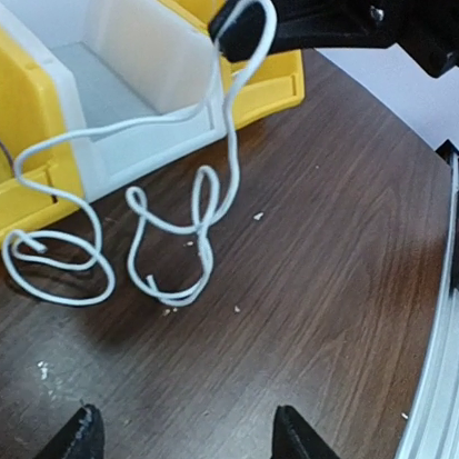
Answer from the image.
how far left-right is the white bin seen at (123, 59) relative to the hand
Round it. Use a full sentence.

In the left-right direction, the white bin is displaced from the claw by 5 cm to the left.

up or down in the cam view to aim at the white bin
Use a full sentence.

In the wrist camera frame, the gripper points at the white bin by going up.

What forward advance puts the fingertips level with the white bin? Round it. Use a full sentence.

In the pointing direction, the distance still to close between the jaws and the white bin is 25 cm.

